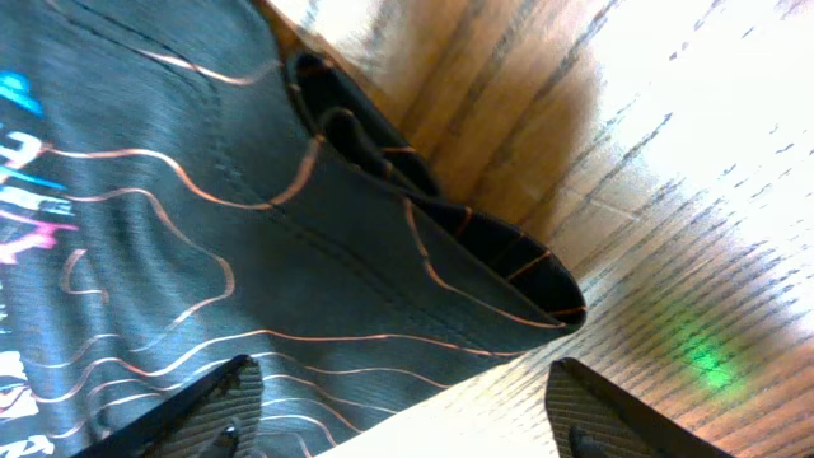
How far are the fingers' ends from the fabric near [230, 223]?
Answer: The straight-line distance between the gripper tips and the fabric near [230, 223] is 5 centimeters.
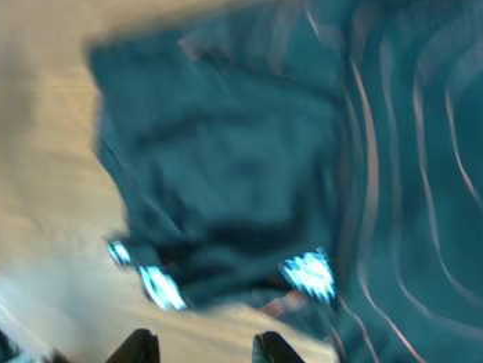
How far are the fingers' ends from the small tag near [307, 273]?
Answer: The straight-line distance between the gripper tips and the small tag near [307, 273] is 16 centimeters.
